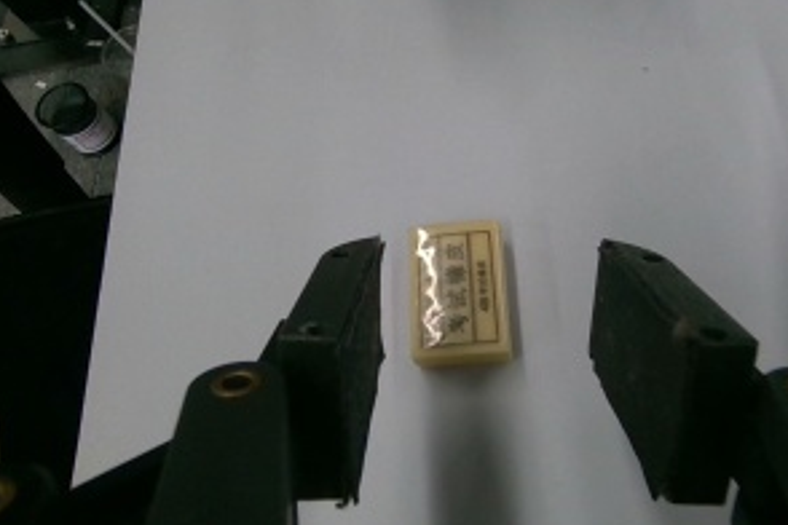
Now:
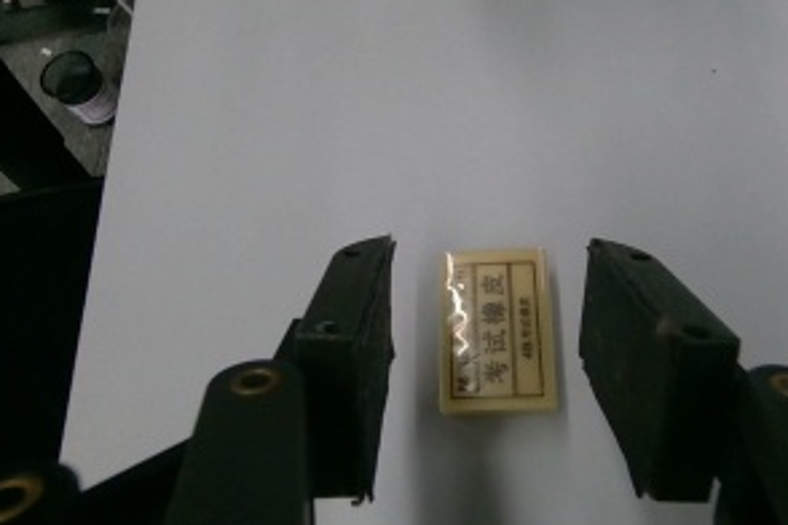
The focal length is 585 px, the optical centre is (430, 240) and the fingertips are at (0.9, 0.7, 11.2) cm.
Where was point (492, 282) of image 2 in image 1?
[454, 249]
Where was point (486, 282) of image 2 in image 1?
[449, 249]
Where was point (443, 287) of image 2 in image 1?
[414, 255]
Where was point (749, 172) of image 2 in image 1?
[677, 155]
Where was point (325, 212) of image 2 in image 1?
[312, 207]
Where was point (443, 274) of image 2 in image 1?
[414, 244]
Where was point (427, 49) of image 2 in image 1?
[399, 59]
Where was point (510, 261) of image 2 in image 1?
[469, 231]
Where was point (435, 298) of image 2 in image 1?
[408, 270]
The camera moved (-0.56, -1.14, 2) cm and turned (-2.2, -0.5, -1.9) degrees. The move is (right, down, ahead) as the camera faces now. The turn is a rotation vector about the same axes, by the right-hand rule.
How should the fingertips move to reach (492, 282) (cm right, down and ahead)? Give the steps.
In image 1: (454, 249)
Lens distortion: small
Corrected for the turn = (454, 249) rotated by (2.2, 0.5, 1.9) degrees = (459, 227)
Parallax in y = 227 - 282 = -55 px
Pixels from centre = 227 - 240 = -13 px
Depth = (focal length * move down - pixels from centre * move ahead) / parallax = (585 * (-1.14) - (-13) * 2) / (-55) = (-666.9 - (-26)) / (-55) = -640.9 / (-55) = 11.7 cm
Right of the camera = (x - centre x) * depth / focal length = (492 - 430) * 11.7 / 585 = 1.2 cm
Down from the camera = (y - centre y) * depth / focal length = (282 - 240) * 11.7 / 585 = 0.8 cm
Offset = (right, down, depth) - fingertips = (1.2, 0.8, 11.7) - (0.9, 0.7, 11.2) = (0.3, 0.1, 0.5) cm
Between the fingers? yes
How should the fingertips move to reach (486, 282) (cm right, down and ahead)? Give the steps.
In image 1: (449, 249)
Lens distortion: small
Corrected for the turn = (449, 249) rotated by (2.2, 0.5, 1.9) degrees = (454, 227)
Parallax in y = 227 - 282 = -55 px
Pixels from centre = 227 - 240 = -13 px
Depth = (focal length * move down - pixels from centre * move ahead) / parallax = (585 * (-1.14) - (-13) * 2) / (-55) = (-666.9 - (-26)) / (-55) = -640.9 / (-55) = 11.7 cm
Right of the camera = (x - centre x) * depth / focal length = (486 - 430) * 11.7 / 585 = 1.1 cm
Down from the camera = (y - centre y) * depth / focal length = (282 - 240) * 11.7 / 585 = 0.8 cm
Offset = (right, down, depth) - fingertips = (1.1, 0.8, 11.7) - (0.9, 0.7, 11.2) = (0.2, 0.1, 0.5) cm
Between the fingers? yes
